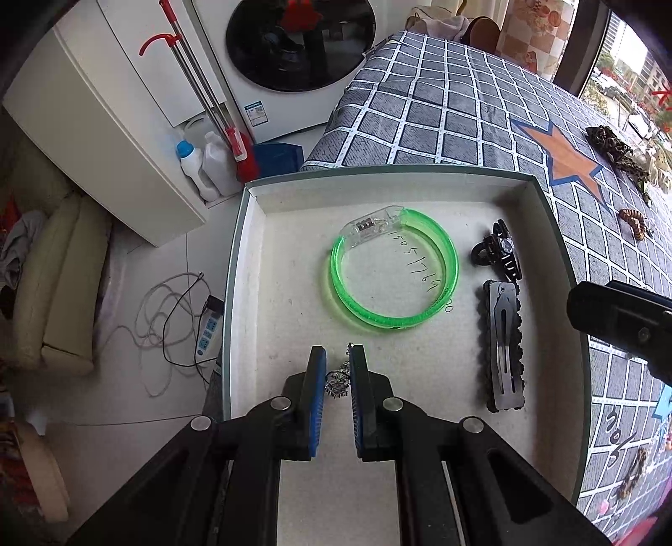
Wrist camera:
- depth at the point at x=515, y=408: 11.6 centimeters
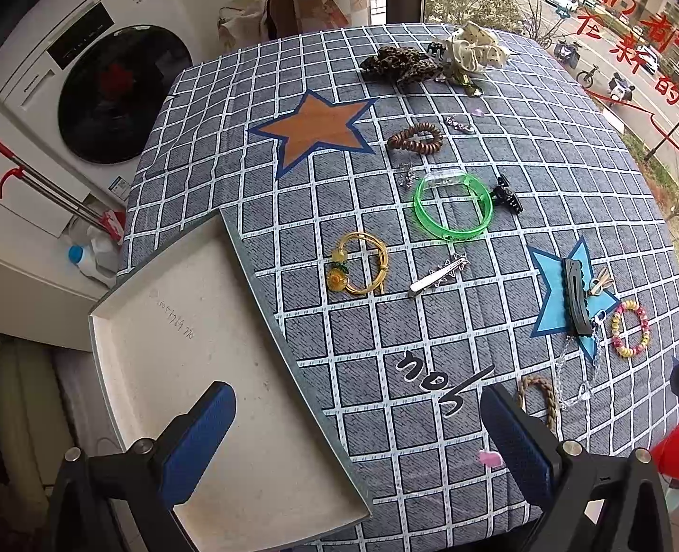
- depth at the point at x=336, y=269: 25.0 centimeters
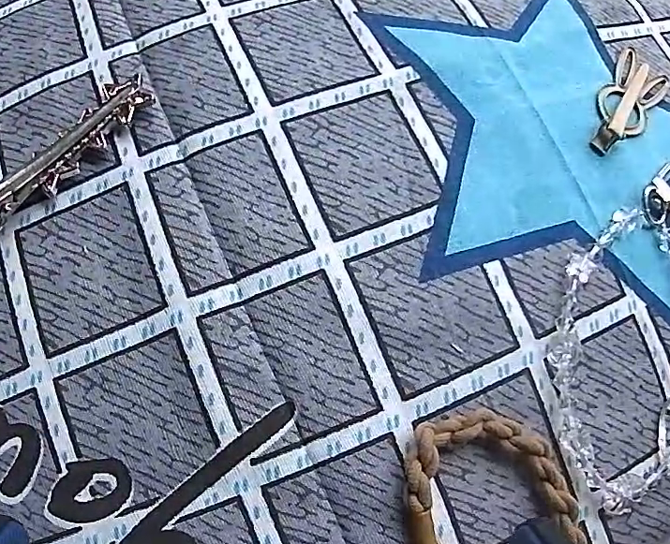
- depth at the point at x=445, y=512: 12.9 centimeters
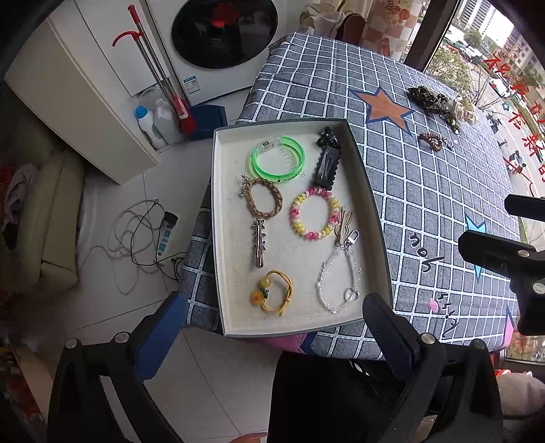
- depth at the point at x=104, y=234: 87.4 centimeters
